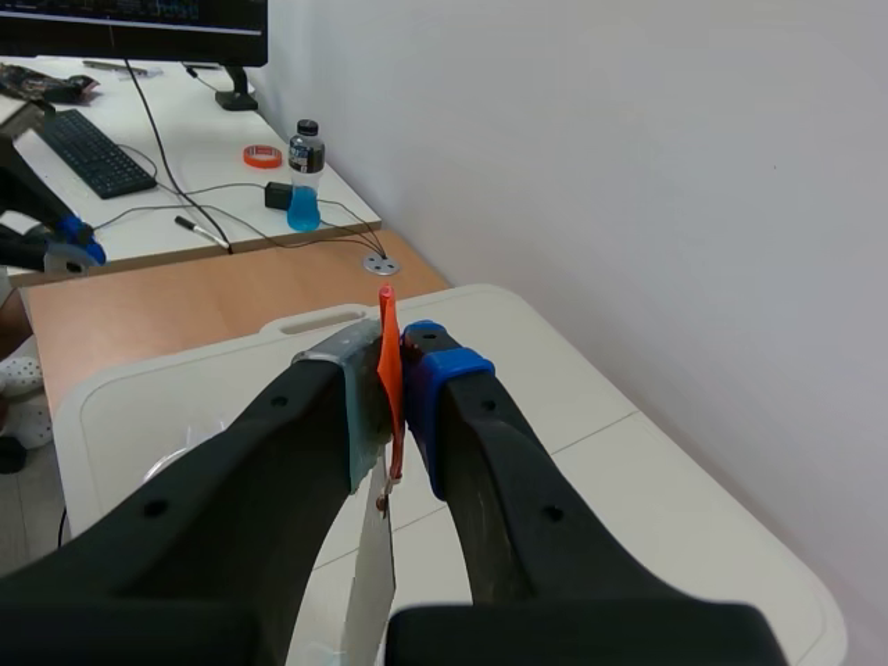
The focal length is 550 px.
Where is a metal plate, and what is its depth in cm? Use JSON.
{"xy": [383, 267], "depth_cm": 110.8}
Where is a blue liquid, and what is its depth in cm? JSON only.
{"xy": [303, 215], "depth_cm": 112.4}
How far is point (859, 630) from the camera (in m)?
0.61
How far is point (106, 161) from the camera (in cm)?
114.2
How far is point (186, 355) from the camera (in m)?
0.55
